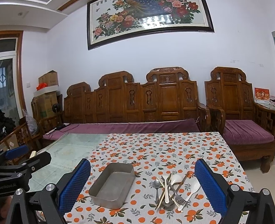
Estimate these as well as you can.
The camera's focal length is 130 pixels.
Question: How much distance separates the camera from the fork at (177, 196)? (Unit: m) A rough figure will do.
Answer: About 0.36 meters

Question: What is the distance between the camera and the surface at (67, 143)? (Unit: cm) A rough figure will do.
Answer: About 94 centimeters

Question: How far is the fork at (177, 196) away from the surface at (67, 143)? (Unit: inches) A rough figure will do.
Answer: About 37 inches

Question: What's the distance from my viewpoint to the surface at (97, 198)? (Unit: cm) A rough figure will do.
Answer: About 34 centimeters

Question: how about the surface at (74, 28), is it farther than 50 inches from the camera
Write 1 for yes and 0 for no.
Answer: 1

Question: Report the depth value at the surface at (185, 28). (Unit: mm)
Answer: About 1322 millimeters

